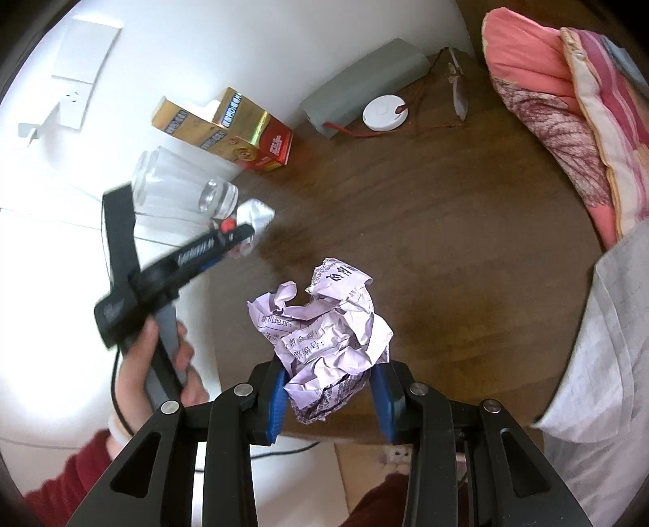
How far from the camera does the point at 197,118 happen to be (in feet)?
0.651

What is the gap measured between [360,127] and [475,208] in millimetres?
156

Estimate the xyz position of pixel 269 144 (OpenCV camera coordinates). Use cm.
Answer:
(-7.1, -16.3, 28.1)

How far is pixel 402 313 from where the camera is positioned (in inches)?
7.34

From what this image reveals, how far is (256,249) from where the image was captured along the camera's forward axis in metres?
0.303

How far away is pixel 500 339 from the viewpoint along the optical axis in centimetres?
14.0

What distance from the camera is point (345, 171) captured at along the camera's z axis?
0.246 m

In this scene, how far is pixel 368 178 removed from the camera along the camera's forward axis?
0.227 meters

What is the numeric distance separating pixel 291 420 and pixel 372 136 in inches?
12.20

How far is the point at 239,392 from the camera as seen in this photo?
0.076m

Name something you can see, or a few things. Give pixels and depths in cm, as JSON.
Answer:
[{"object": "crumpled receipt", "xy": [329, 337], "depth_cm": 9.4}, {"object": "grey case", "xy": [365, 85], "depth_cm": 21.8}, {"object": "white round disc", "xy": [384, 112], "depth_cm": 21.6}]

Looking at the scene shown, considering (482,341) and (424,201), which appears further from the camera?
(424,201)

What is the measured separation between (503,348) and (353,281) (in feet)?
0.407

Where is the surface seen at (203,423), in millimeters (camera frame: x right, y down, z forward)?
(-40, 48, 64)

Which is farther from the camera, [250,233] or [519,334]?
[250,233]

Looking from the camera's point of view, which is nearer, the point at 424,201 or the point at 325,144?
the point at 424,201

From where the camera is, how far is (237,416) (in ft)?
0.209

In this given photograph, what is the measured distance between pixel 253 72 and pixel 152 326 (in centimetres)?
29.0
